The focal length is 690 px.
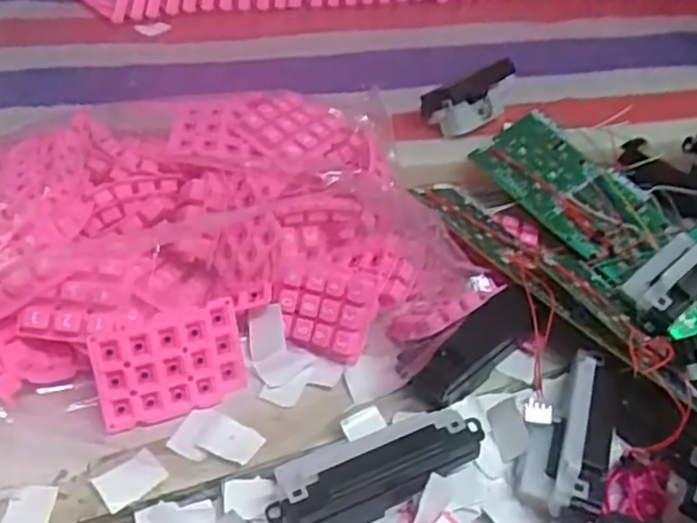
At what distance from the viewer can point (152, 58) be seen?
0.607 metres

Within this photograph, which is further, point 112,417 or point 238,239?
point 238,239

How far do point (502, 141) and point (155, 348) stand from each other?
30.3 centimetres

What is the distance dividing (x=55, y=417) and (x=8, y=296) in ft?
0.212

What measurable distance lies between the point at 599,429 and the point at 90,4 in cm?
62.1

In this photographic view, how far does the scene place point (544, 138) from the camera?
0.513m

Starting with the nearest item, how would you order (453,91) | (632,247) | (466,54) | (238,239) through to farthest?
(238,239)
(632,247)
(453,91)
(466,54)

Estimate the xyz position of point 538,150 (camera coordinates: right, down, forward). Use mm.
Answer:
(141, -82, 508)

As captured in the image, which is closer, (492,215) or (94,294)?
(94,294)

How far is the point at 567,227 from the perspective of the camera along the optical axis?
0.467 metres

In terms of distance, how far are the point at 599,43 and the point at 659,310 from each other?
1.229ft

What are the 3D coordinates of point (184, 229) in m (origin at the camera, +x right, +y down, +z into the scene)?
(-0.091, -0.018, 0.381)

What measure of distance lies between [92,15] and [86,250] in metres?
0.404

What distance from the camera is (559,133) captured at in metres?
0.515

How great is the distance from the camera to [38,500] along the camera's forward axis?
31.1 cm

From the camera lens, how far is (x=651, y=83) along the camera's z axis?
607 millimetres

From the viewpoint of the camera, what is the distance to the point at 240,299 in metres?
0.381

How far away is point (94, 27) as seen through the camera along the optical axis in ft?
2.204

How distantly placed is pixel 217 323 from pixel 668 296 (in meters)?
0.257

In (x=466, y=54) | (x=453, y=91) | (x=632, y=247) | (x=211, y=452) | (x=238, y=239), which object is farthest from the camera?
(x=466, y=54)

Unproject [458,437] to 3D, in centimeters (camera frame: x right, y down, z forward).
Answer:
(5.3, 8.4, 32.8)

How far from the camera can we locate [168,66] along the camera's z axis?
1.982ft

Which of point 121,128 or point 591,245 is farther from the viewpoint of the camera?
point 591,245
